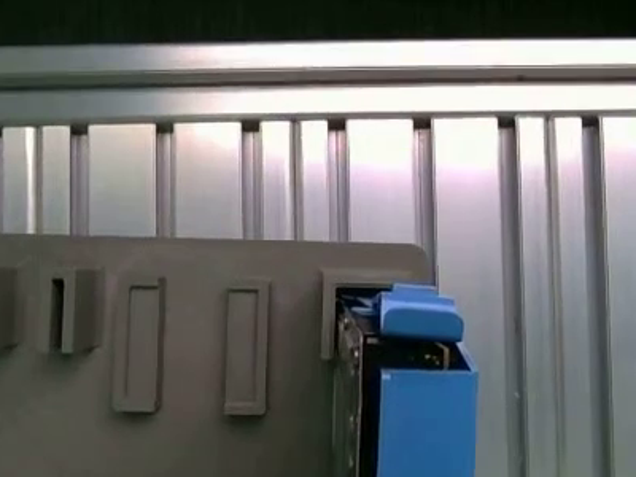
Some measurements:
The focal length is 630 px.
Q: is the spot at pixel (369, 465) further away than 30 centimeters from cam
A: no
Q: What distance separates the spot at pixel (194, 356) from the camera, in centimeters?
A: 27.9 centimeters
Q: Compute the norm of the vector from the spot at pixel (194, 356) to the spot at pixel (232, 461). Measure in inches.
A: 1.9 inches
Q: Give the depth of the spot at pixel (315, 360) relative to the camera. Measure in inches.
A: 10.9 inches
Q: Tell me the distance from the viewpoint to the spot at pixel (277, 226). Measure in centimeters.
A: 29.0 centimeters
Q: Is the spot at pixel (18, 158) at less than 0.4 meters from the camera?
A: yes
